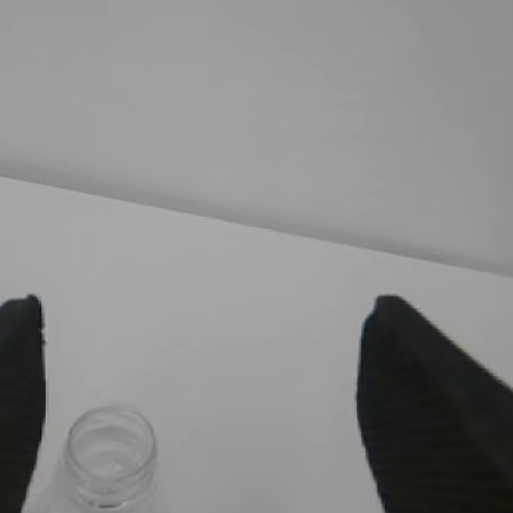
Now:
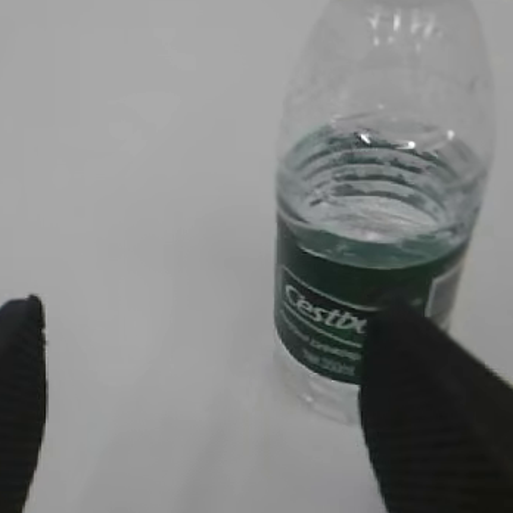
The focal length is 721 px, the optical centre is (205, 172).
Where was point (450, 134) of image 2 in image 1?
out of view
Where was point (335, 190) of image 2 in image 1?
out of view
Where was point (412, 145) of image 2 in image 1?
out of view
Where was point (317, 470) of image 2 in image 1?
out of view
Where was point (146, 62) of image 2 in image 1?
out of view
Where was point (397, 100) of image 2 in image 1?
out of view
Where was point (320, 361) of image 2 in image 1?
out of view
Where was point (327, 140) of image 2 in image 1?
out of view
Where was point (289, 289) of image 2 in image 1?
out of view
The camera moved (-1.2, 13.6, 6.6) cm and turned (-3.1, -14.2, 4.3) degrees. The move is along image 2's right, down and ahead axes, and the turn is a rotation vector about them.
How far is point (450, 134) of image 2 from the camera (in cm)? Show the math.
Same point in image 1: out of view, so can't triangulate
Estimated depth ≈ 18.8 cm
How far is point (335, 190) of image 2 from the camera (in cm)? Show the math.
Same point in image 1: out of view, so can't triangulate
Estimated depth ≈ 19.3 cm
